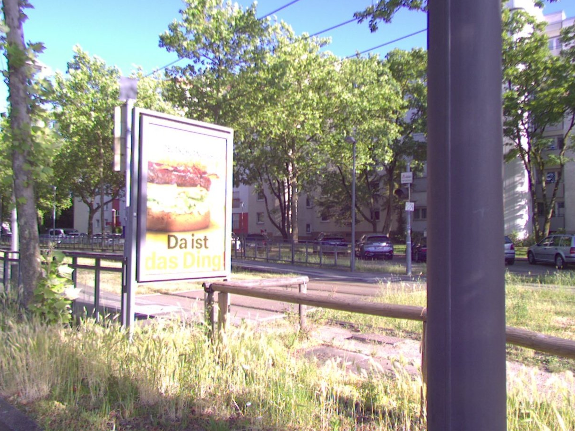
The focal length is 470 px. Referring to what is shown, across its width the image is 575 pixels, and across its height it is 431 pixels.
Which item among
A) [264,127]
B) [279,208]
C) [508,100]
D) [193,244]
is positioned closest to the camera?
[508,100]

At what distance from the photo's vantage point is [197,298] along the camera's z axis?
32.7 ft

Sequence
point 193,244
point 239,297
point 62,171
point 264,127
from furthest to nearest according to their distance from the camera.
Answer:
point 62,171 > point 264,127 > point 239,297 > point 193,244

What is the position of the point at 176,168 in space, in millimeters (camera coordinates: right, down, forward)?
(-1331, -551, 5701)

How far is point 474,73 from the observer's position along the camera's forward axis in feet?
6.30

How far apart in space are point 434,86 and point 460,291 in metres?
9.59

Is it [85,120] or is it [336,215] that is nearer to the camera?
[85,120]

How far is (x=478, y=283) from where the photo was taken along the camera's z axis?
434 inches

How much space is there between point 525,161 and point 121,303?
99.1 feet

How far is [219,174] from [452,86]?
4515 mm

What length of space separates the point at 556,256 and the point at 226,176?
18545mm

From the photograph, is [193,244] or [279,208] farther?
[279,208]

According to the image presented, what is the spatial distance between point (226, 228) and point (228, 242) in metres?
0.18

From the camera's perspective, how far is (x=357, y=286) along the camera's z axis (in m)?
12.6

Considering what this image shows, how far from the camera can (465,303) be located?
8617mm

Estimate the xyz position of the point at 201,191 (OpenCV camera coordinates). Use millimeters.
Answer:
(-1084, -291, 5989)

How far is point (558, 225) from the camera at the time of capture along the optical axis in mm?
38714

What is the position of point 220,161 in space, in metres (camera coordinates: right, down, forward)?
(-0.88, -0.68, 6.18)

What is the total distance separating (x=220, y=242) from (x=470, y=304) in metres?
4.80

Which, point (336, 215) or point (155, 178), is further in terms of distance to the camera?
point (336, 215)

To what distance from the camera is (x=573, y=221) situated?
38.0 m

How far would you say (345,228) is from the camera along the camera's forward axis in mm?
51097

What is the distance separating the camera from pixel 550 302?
887 cm
